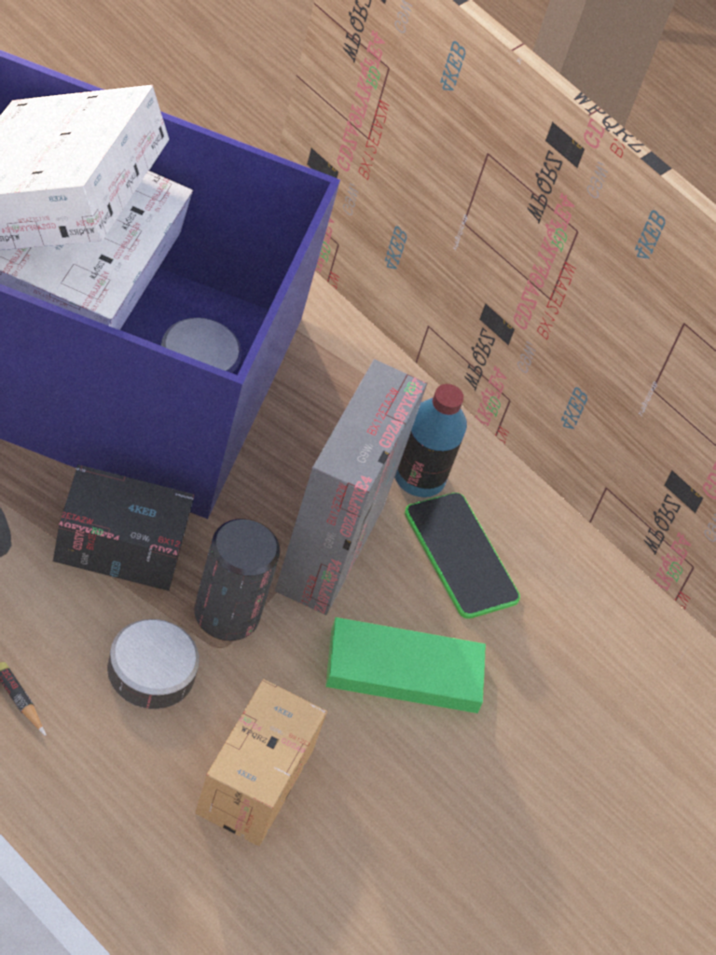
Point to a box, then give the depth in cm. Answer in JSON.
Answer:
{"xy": [122, 527], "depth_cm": 231.3}

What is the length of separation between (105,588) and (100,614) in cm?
3.0

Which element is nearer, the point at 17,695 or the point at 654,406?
the point at 17,695

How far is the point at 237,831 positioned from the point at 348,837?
0.350 ft

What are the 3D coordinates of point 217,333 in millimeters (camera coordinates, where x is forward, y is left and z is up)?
(2520, 148, 152)

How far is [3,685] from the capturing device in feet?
7.376

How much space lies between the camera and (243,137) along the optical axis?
399.2 centimetres

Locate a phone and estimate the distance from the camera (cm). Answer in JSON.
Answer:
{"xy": [461, 555], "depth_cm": 244.7}

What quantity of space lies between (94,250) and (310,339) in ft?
1.020

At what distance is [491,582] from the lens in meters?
2.434

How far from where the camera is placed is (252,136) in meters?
3.997

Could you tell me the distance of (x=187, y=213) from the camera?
8.294 ft

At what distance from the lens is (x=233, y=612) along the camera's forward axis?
90.22 inches

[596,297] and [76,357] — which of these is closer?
[76,357]

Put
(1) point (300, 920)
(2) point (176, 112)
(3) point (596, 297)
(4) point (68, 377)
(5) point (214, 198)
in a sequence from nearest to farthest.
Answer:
(1) point (300, 920) < (4) point (68, 377) < (5) point (214, 198) < (3) point (596, 297) < (2) point (176, 112)

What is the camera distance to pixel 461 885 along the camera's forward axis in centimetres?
222.7

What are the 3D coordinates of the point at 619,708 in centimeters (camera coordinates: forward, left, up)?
(238.2, -26.1, -23.1)

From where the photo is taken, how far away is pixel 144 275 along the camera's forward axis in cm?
241.0

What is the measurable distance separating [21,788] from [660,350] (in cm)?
95.2
